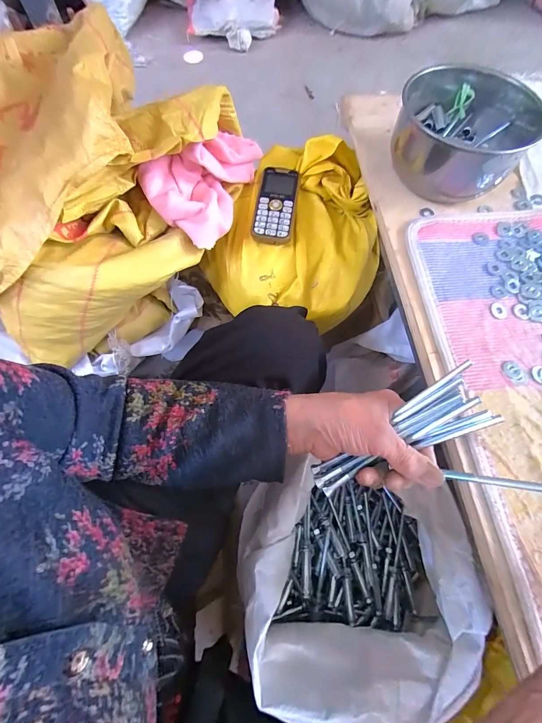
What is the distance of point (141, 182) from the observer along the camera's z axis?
423 millimetres

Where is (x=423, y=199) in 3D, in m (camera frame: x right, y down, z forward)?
(0.201, -0.217, 0.421)

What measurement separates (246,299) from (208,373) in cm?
15.9

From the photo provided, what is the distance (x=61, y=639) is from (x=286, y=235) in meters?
0.440

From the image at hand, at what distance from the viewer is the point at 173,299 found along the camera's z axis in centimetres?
55.4

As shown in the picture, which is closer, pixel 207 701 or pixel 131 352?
pixel 207 701

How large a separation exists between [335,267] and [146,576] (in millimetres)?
433

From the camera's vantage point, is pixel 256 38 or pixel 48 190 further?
pixel 256 38

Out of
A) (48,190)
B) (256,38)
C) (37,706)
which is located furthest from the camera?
(256,38)

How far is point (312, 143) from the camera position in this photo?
481mm

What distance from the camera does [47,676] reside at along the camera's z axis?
196 mm

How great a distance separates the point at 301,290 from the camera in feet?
1.534

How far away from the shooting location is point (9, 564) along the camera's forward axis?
19.8 cm

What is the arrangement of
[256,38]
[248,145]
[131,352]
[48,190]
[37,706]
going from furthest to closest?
[256,38] > [131,352] > [248,145] > [48,190] > [37,706]

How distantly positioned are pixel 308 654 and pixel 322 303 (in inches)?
15.82

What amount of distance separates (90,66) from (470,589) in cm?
69.4

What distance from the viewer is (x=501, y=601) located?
0.291 meters

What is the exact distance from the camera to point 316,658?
0.374m

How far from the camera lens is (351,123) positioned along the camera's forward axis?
49.6cm

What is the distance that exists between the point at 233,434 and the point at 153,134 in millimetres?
394

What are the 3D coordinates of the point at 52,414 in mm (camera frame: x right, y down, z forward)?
(-173, 39, 273)

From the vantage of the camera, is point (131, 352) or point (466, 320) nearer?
point (466, 320)

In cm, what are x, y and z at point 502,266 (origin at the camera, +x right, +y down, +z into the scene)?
(27.7, -11.7, 38.7)
